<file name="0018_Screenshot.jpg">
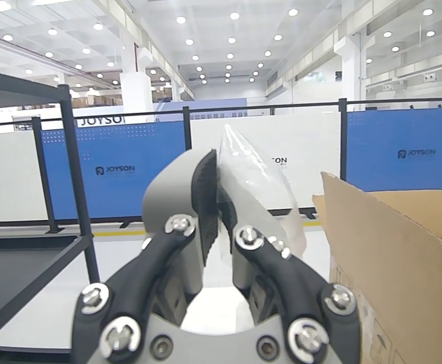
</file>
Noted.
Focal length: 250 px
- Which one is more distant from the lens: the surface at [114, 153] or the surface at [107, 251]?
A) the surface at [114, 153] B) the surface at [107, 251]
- A
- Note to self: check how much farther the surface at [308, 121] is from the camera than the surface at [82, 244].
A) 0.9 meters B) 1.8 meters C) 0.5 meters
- B
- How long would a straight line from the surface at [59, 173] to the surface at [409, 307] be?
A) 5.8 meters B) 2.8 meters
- B
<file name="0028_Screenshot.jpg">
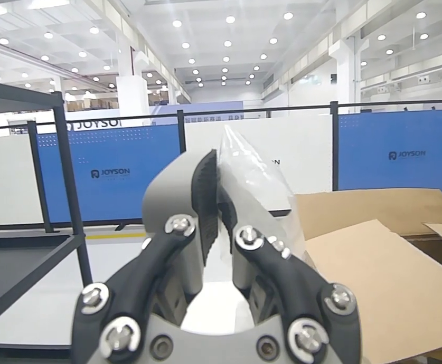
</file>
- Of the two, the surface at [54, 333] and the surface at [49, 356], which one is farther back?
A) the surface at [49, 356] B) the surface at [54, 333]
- B
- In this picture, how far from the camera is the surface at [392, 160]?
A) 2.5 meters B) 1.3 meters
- A
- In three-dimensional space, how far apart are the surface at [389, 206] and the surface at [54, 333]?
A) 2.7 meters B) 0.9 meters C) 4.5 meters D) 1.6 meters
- D
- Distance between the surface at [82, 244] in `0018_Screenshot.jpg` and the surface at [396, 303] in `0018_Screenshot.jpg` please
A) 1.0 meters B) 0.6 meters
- B
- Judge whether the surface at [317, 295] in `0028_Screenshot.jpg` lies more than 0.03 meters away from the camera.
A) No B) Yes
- B
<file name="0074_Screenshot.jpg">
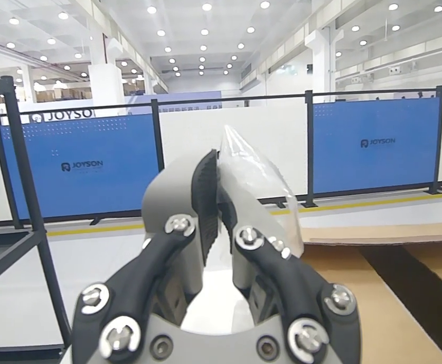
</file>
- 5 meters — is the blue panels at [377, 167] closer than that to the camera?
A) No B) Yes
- B
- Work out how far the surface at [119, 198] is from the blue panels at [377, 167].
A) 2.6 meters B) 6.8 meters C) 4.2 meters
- A
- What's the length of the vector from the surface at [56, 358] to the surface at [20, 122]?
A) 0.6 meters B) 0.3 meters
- A
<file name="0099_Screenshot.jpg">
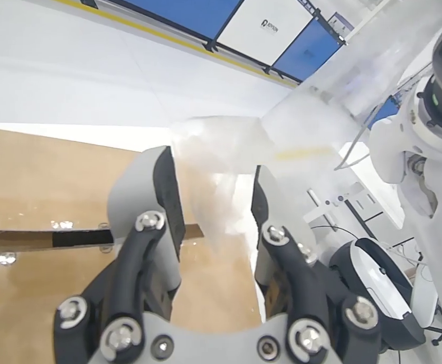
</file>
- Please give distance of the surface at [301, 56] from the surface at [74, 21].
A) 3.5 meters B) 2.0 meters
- A
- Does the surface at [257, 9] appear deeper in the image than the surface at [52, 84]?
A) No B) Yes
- B
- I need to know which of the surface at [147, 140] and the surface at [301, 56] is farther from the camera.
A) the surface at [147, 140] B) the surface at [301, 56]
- B
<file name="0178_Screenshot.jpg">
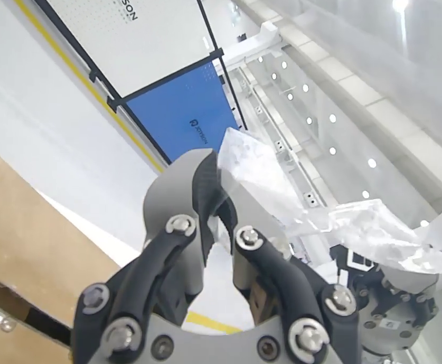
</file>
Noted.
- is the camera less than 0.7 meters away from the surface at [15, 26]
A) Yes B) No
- B
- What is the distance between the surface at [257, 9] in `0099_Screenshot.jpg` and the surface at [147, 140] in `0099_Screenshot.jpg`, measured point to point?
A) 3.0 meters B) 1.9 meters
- A
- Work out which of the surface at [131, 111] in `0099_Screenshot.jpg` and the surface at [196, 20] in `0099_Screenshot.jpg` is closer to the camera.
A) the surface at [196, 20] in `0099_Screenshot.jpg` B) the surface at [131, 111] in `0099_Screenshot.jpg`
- B
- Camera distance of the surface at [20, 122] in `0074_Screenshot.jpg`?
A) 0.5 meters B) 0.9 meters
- A
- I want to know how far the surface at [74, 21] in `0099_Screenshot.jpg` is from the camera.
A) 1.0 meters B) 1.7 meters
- B
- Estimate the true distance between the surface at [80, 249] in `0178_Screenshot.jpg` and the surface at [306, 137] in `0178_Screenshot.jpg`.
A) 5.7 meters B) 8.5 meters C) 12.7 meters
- B
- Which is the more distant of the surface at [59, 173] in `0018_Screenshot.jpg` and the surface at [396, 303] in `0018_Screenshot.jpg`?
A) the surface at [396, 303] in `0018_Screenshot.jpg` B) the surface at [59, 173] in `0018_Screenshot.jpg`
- B
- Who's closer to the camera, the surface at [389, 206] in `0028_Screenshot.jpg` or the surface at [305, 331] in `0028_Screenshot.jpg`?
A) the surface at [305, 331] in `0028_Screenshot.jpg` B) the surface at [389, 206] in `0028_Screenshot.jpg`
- A
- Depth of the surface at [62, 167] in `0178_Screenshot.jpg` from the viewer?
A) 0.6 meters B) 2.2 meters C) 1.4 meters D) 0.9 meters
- C
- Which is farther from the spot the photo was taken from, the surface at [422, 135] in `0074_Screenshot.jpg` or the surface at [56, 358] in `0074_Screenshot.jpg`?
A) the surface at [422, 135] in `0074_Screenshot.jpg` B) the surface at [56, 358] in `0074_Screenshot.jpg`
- A
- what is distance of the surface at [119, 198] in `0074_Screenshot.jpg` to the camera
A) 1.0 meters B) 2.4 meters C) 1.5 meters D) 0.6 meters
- B
